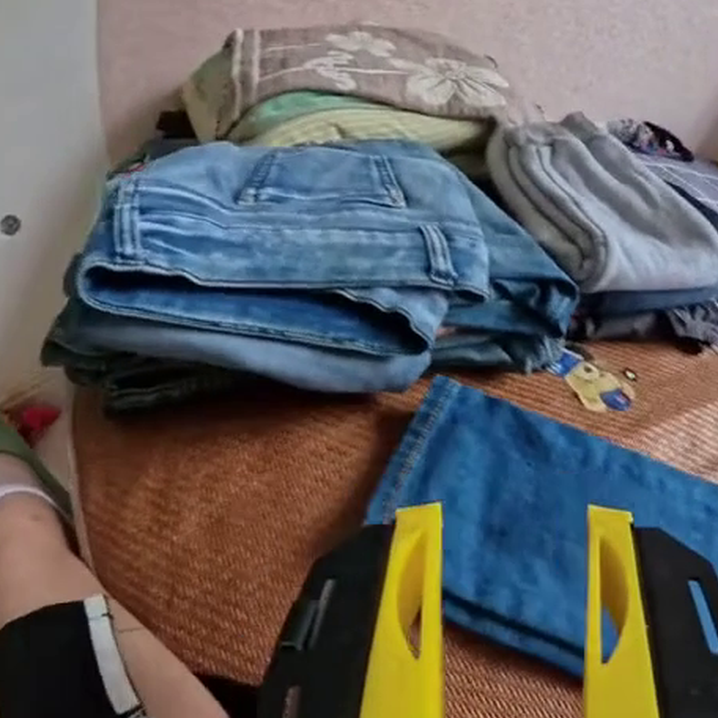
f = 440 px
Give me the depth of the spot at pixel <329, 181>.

0.899 m

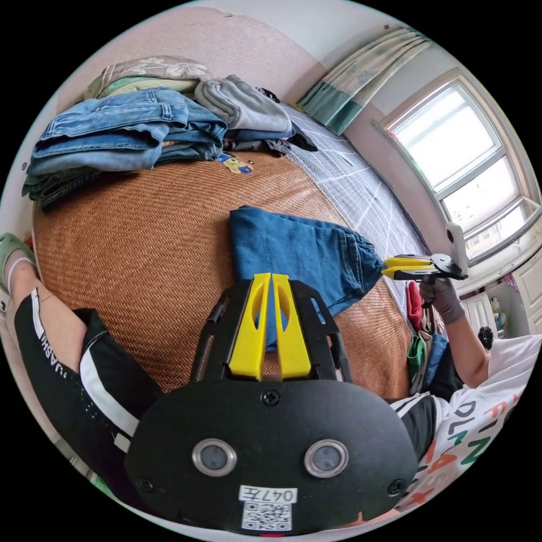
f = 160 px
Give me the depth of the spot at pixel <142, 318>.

0.301 m

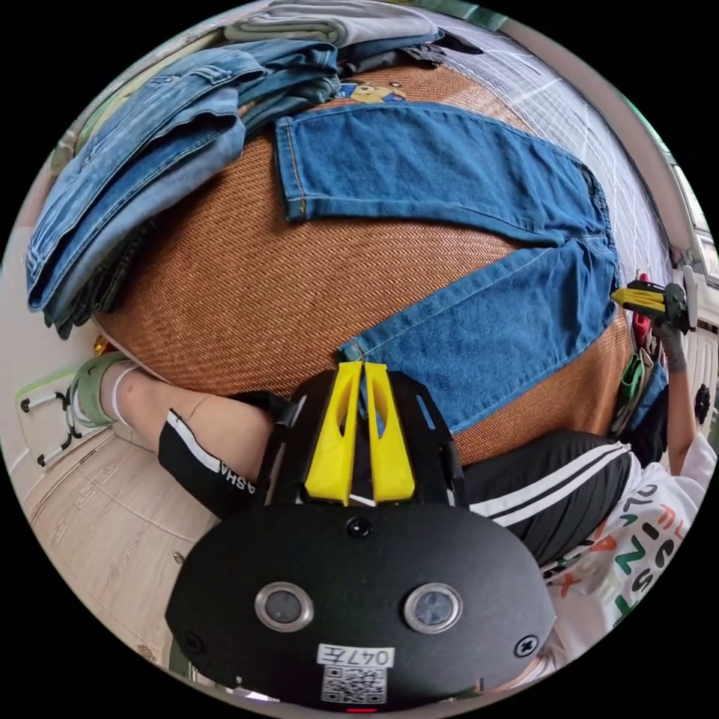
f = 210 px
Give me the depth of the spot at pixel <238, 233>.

0.319 m

